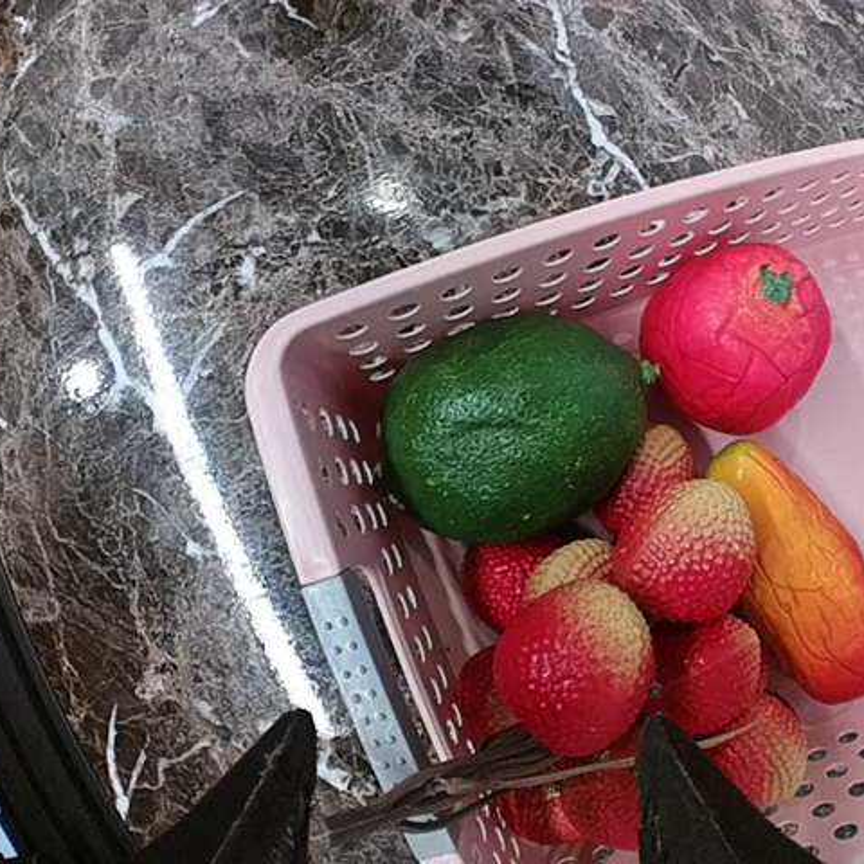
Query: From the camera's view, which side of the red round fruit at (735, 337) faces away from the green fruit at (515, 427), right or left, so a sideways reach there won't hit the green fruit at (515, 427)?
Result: right
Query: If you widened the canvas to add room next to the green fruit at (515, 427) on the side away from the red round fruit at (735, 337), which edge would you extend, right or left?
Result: left
